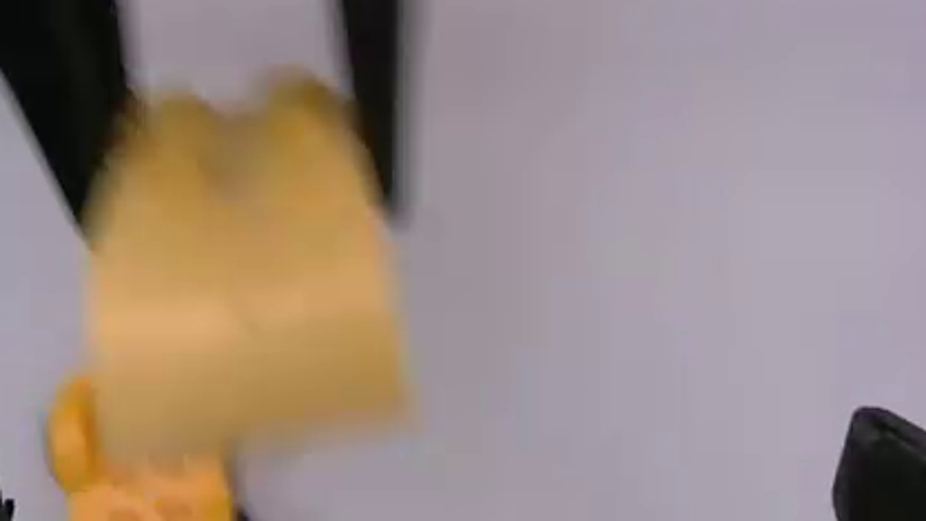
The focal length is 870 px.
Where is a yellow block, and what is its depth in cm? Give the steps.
Position in the image: (240, 318)
Opposite edges: (89, 292), (389, 245)
Span in the image = √((389 − 89)² + (292 − 245)²) = 304 px
Actual span ≈ 3.3 cm
Distance = focal length × actual span ÷ span in the image = 870 × 3.3 ÷ 304 = 9.4 cm
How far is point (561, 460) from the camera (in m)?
0.317
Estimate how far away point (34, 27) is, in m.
0.096
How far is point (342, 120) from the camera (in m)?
0.117
